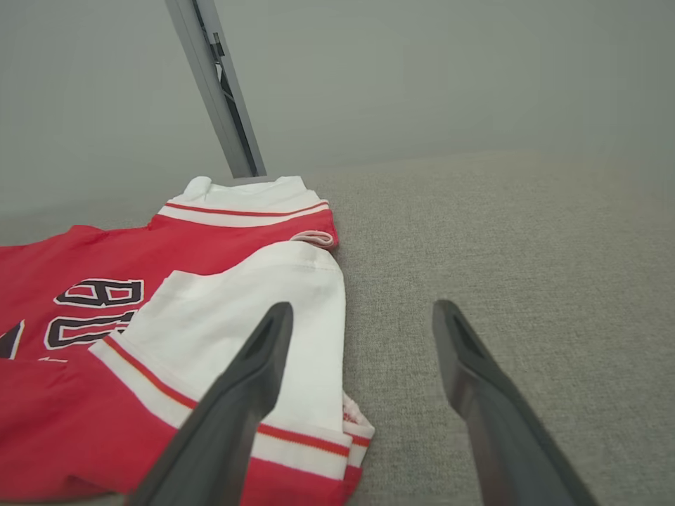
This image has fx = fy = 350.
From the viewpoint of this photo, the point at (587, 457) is 12 cm away.
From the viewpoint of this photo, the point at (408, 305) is 20 cm away.
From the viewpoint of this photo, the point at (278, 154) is 70 cm away.
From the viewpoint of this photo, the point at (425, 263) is 23 cm away.
